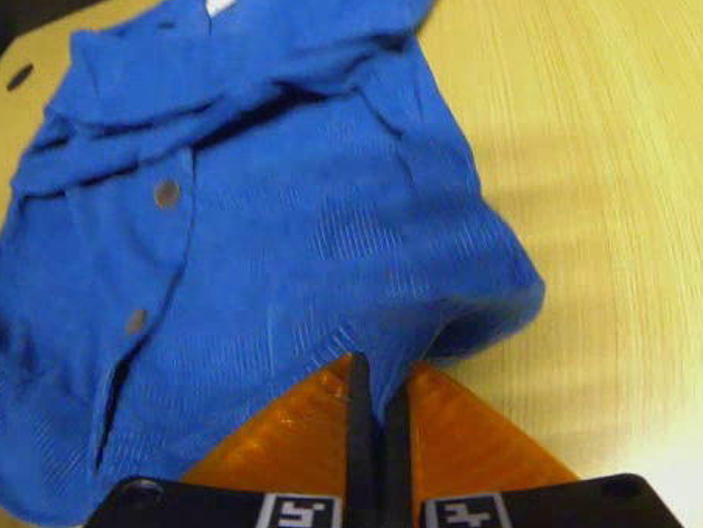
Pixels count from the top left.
Depth of the spot at pixel <140, 245> from the viewer? Report lengths in m.

0.301 m

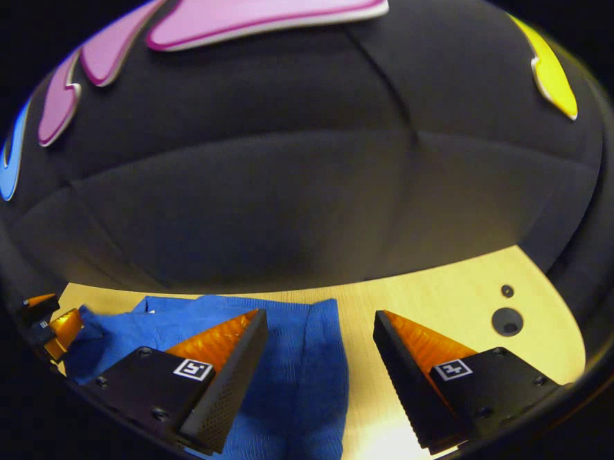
Depth of the spot at pixel <405, 212> from the viewer? Report lengths in m.

0.197 m

